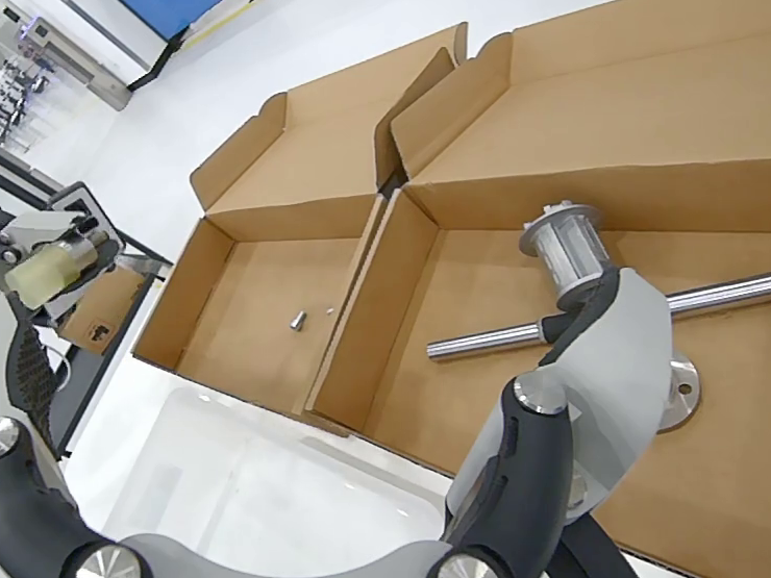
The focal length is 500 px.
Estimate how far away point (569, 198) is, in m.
0.368
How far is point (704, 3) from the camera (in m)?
0.412
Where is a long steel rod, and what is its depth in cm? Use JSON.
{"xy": [767, 286], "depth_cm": 28.1}
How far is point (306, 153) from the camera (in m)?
0.645
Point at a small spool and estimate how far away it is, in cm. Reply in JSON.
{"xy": [564, 237], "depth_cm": 34.5}
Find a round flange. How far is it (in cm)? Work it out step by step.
Location: (684, 394)
Edge pixels: (677, 425), (689, 358)
Apparent size = sqrt((689 - 677)^2 + (425 - 358)^2) = 68 px
Real size: about 4.0 cm
Distance from the camera = focal length * real size / apparent size = 500 * 4.0 / 68 = 29.4 cm
